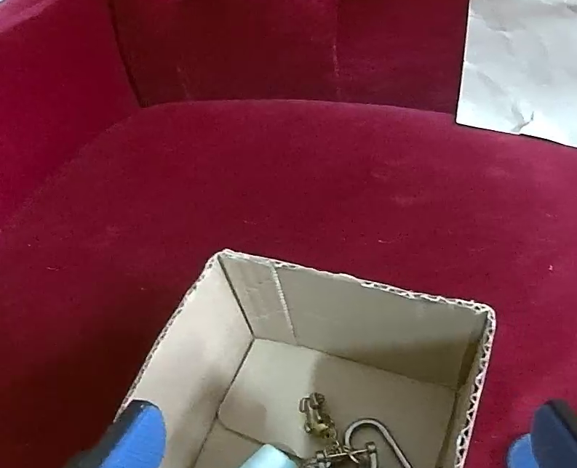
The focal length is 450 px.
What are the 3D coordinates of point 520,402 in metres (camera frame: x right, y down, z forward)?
(0.110, 0.081, 0.183)

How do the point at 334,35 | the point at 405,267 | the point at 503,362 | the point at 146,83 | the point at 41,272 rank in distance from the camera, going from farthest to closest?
the point at 146,83 → the point at 334,35 → the point at 41,272 → the point at 405,267 → the point at 503,362

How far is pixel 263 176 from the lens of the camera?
34.7 centimetres

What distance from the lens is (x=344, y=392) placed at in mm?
205

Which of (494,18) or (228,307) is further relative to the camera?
(494,18)

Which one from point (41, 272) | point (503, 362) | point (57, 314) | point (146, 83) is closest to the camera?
point (503, 362)

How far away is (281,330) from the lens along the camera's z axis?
22.2 cm

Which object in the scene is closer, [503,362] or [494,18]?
[503,362]

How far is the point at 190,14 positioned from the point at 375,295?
1.328 ft

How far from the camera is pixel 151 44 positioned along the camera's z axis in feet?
1.588

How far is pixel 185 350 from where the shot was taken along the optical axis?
184 millimetres

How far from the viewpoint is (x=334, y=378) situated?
0.212 m

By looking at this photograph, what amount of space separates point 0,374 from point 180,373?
184mm

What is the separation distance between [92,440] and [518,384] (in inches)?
9.04

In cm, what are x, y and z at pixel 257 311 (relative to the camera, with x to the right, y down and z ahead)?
(-1.5, 3.7, 21.7)

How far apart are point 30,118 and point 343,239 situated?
1.199 feet

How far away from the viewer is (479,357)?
0.475ft

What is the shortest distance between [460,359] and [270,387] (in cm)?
9.5

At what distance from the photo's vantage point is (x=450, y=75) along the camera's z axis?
357 mm

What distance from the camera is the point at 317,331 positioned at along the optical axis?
20.9cm

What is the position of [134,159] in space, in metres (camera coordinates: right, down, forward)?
(-0.151, -0.073, 0.416)

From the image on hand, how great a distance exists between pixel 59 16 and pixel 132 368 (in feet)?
1.317

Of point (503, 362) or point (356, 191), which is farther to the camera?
point (356, 191)
